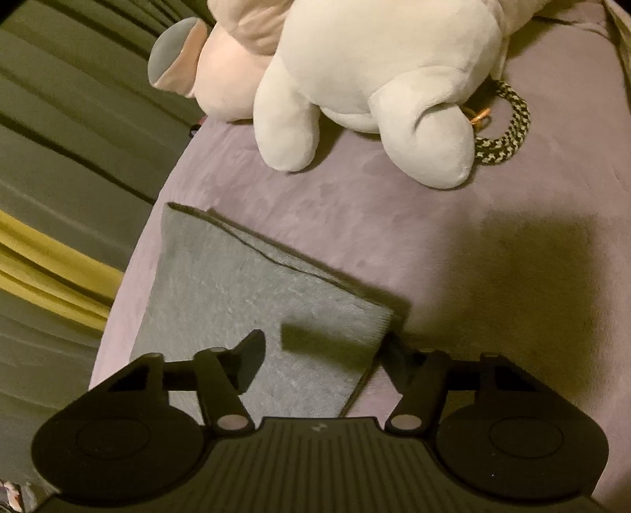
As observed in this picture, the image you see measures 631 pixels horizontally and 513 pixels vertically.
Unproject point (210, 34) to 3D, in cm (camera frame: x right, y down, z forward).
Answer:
(-13.6, -29.6, 26.0)

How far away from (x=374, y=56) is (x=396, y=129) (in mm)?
46

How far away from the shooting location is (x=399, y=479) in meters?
0.041

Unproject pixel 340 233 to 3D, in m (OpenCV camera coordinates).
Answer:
(0.016, -0.026, 0.208)

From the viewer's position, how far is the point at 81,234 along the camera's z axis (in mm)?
927

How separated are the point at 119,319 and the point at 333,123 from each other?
1.471 ft

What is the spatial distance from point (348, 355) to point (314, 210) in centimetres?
11.9

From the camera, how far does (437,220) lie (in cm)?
17.0

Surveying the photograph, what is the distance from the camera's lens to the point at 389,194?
196mm

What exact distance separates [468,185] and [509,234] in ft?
0.141

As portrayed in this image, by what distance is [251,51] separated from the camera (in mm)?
221

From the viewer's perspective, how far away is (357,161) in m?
0.222

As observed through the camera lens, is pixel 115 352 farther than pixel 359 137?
Yes

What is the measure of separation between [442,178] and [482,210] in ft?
0.104

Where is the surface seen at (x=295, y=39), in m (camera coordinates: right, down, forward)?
(-0.015, -0.152, 0.149)

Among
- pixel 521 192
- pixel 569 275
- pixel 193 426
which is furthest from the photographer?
pixel 521 192

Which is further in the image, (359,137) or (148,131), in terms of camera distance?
(148,131)

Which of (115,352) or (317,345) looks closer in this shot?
(317,345)

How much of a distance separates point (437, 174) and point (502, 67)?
0.452 feet

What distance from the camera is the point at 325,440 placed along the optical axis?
53 millimetres

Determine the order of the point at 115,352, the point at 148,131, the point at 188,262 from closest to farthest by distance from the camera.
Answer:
the point at 188,262 → the point at 115,352 → the point at 148,131

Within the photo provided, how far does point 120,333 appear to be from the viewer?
389 mm

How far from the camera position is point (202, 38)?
10.49 inches
